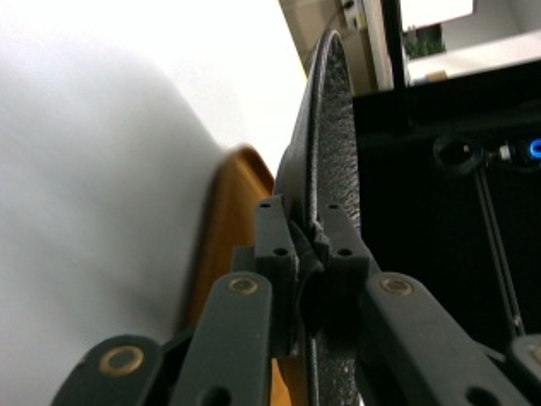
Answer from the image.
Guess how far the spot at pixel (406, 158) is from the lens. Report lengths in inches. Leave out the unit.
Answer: 50.4
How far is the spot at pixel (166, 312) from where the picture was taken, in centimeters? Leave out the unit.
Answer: 18.0
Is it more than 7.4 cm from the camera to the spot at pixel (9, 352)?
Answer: yes
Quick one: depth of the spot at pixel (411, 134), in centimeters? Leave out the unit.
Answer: 128.3
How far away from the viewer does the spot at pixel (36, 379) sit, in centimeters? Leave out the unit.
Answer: 11.3
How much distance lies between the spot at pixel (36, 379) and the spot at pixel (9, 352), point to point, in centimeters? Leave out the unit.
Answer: 1.3
